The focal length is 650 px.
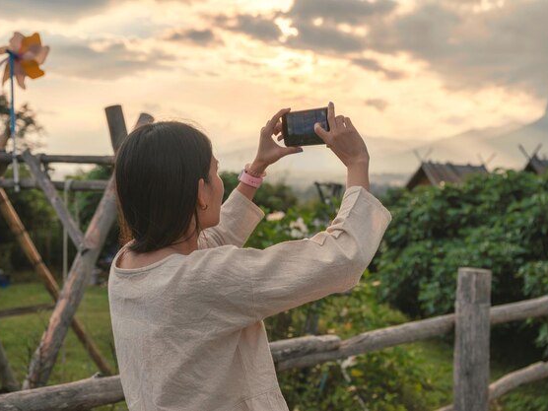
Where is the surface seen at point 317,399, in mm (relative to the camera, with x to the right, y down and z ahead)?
(258, 1140, 3800)

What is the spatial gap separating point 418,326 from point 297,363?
896mm

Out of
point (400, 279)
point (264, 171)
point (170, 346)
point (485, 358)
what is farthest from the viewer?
point (400, 279)

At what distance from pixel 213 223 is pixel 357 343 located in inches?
79.9

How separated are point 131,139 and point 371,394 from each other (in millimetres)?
3139

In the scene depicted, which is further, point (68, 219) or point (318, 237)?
point (68, 219)

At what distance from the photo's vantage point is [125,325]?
128 centimetres

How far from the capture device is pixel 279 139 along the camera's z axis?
1.58 metres

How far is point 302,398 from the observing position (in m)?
3.73

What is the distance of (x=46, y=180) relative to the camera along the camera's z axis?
3837mm

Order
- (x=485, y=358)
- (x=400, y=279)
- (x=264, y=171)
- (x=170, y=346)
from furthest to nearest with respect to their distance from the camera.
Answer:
(x=400, y=279) > (x=485, y=358) > (x=264, y=171) > (x=170, y=346)

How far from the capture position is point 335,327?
4.11m

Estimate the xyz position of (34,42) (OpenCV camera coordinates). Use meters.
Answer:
(-1.50, -1.02, 4.07)

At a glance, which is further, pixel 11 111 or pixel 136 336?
pixel 11 111

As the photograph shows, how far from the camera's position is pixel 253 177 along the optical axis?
1685 mm

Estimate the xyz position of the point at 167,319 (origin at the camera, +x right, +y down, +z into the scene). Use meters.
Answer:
(-0.20, 0.21, 1.22)

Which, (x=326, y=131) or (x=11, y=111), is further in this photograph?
(x=11, y=111)

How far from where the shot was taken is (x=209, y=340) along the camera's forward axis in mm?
1209

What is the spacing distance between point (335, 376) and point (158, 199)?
9.78ft

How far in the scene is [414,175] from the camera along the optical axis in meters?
14.7

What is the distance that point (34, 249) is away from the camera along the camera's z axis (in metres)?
4.45

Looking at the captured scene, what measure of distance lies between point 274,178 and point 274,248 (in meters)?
11.6

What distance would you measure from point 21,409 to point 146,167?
1100 mm
